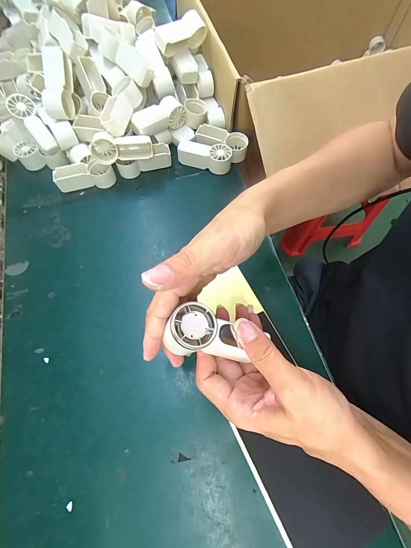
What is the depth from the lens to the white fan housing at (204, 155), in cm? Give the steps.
Edges: (177, 154), (231, 159)
True size across the view ≈ 9.2 cm
Size in pixels = √((231 - 177)² + (159 - 154)²) = 54 px
Focal length ≈ 260 px
Distance from the camera = focal length · true size / size in pixels = 260 · 9.2 / 54 = 44.3 cm
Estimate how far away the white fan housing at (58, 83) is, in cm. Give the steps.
Edges: (54, 45), (59, 120)
True size across the view ≈ 11.4 cm
Size in pixels = √((59 - 54)² + (120 - 45)²) = 75 px
Distance from the camera = focal length · true size / size in pixels = 260 · 11.4 / 75 = 39.5 cm
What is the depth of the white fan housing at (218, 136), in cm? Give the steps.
Edges: (200, 125), (245, 158)
True size across the view ≈ 9.6 cm
Size in pixels = √((245 - 200)² + (158 - 125)²) = 56 px
Distance from the camera = focal length · true size / size in pixels = 260 · 9.6 / 56 = 44.6 cm
